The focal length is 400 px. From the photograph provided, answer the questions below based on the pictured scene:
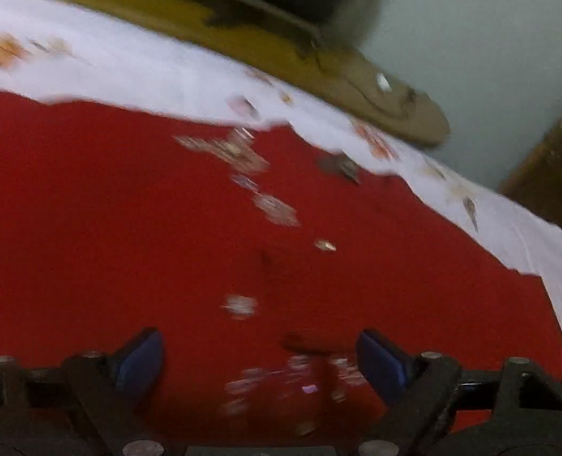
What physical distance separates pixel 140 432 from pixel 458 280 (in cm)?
30.8

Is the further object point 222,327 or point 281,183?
point 281,183

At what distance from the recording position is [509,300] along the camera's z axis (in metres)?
0.339

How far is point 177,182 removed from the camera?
0.229m

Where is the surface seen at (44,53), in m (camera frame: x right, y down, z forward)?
(-0.182, -0.138, 0.250)

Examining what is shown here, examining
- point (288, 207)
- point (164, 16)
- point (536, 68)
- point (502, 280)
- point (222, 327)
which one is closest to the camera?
point (222, 327)

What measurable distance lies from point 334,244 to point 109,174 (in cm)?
14.9

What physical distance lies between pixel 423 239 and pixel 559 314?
10.85 inches

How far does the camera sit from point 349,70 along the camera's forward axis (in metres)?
0.894

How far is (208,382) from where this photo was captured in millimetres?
155

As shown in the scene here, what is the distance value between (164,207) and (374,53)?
3.448ft

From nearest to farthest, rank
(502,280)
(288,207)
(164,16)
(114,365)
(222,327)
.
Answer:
(114,365)
(222,327)
(288,207)
(502,280)
(164,16)

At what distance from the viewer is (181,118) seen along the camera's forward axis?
0.920 ft

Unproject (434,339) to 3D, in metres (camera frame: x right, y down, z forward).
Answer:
(0.105, 0.075, 0.251)

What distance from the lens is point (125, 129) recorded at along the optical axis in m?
0.236

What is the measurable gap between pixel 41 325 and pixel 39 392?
60mm

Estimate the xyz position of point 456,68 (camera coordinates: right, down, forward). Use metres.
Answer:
(0.550, -0.498, 1.096)

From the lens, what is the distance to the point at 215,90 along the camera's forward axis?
33.5 cm

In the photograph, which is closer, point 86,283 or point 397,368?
point 397,368

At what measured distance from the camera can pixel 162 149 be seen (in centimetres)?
24.2

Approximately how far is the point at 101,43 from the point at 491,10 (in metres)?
1.126

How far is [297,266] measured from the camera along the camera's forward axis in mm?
233
